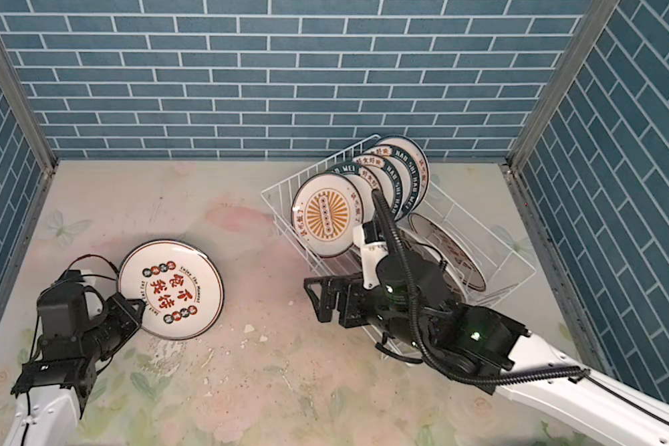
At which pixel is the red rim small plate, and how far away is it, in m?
(422, 161), 1.030 m
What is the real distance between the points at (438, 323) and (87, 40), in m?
0.861
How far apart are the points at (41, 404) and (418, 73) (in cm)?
93.8
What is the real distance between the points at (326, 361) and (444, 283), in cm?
41.7
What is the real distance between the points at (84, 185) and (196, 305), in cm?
49.3
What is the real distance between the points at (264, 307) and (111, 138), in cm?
58.4
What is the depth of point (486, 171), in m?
1.235
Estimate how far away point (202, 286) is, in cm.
93.1
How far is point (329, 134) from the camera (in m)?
1.213
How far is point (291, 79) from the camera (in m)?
1.084
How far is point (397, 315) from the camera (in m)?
0.582
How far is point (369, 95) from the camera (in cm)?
112.3
